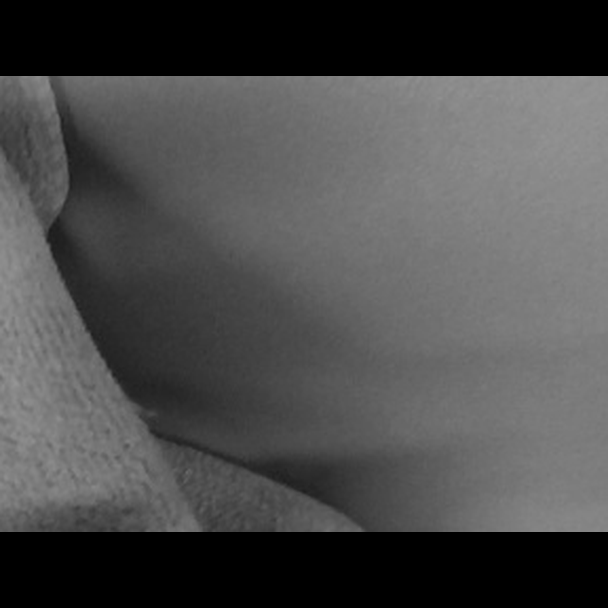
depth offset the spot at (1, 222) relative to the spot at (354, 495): -62 mm
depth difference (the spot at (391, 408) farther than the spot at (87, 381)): 56 mm
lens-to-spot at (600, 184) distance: 181 mm
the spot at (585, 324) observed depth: 191 mm
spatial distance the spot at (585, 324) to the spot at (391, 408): 48 mm
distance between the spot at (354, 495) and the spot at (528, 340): 55 mm
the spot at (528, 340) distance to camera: 191 mm
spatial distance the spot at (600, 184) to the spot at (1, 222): 125 mm
